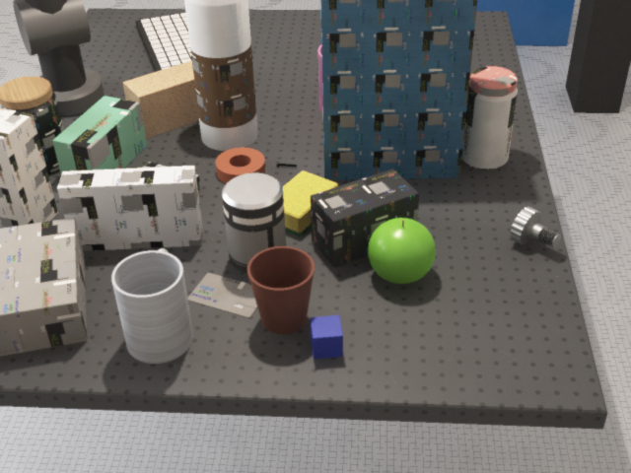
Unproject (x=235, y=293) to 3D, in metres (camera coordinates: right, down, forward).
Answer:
(-0.099, 0.070, 1.061)

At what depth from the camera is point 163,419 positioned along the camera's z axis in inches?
67.32

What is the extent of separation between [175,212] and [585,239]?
1319mm

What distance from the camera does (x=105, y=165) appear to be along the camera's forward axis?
123.3 centimetres

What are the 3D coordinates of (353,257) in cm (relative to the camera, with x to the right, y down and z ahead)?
(4.8, 2.7, 110.0)

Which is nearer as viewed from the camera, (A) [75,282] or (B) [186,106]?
(A) [75,282]

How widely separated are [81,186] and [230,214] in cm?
19.3

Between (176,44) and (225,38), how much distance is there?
38.8 cm

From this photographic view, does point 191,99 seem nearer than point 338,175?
No

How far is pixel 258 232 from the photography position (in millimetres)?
1041

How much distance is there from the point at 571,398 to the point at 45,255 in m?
0.622

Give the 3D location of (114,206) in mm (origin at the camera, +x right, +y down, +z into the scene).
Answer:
(-253, -38, 1089)

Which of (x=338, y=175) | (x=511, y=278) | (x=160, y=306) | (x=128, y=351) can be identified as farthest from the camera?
(x=338, y=175)

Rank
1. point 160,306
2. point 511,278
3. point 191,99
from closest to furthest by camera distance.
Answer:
point 160,306 → point 511,278 → point 191,99

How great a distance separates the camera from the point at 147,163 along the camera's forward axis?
124.3cm

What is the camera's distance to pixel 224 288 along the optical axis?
42.07 inches

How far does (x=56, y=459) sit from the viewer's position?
1640 mm

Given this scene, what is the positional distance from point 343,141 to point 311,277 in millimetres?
303

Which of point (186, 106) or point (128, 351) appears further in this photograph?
point (186, 106)

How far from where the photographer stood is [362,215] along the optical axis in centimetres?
106.5

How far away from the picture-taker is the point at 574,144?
8.047 feet

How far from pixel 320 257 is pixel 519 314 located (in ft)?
0.849

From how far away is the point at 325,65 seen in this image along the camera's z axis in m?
1.130
